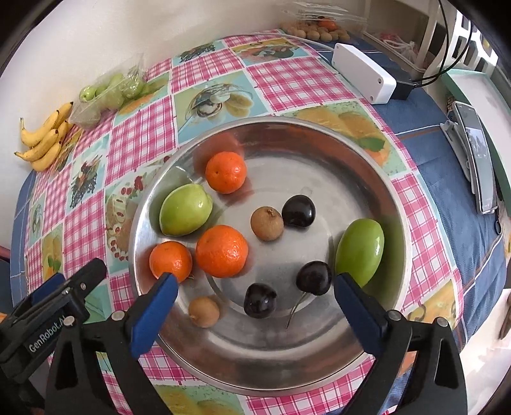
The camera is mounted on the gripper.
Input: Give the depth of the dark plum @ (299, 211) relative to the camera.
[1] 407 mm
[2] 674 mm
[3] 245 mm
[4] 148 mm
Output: [4]
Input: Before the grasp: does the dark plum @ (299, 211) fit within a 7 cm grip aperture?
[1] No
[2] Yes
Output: [2]
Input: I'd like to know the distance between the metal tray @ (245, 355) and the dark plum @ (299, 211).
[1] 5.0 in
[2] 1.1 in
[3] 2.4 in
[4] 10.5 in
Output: [1]
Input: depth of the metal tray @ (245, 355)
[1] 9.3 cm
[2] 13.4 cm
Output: [2]
